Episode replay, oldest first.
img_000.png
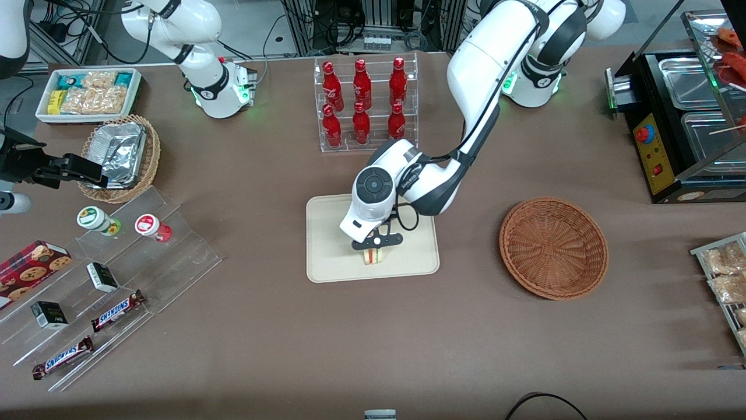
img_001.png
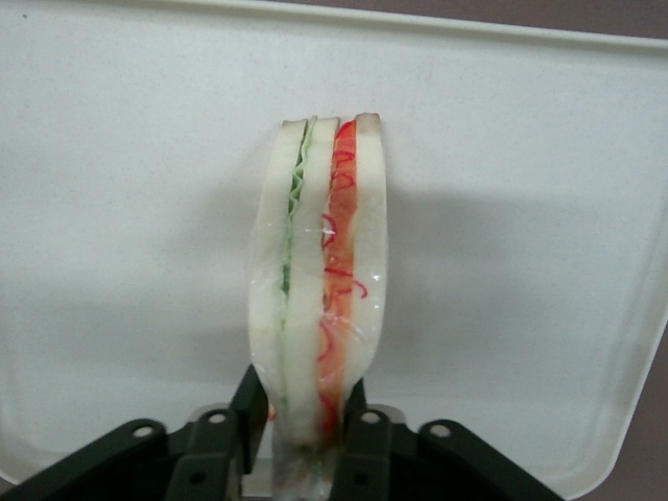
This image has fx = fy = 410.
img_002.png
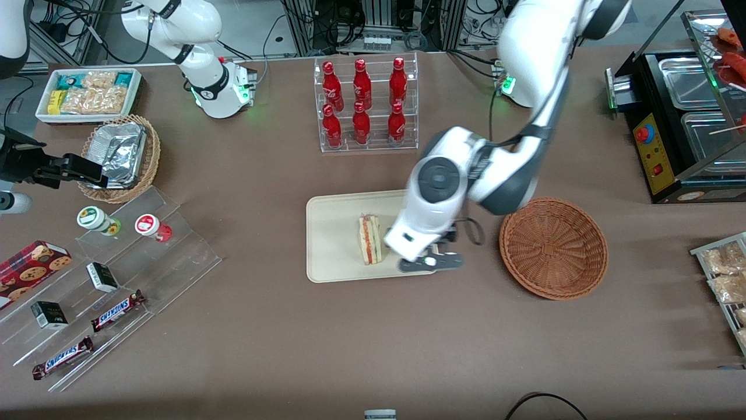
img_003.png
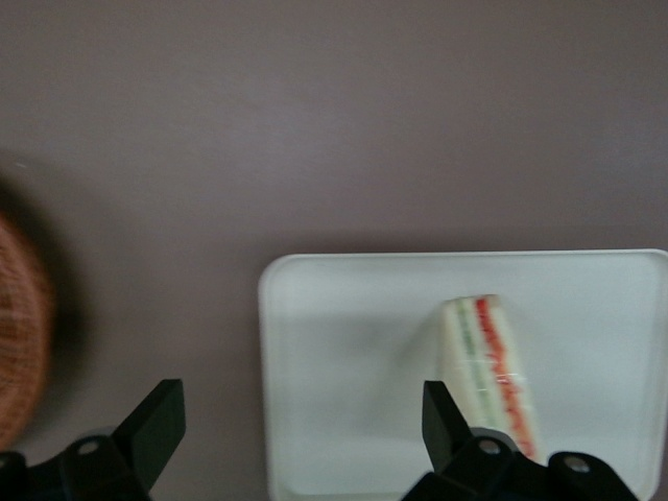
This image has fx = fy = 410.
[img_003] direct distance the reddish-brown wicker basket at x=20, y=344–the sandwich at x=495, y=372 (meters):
0.396
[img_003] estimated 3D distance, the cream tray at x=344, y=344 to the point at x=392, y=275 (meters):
0.078
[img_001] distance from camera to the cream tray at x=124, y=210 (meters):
0.198
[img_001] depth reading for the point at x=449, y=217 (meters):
0.205
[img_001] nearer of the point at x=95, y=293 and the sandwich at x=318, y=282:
sandwich at x=318, y=282
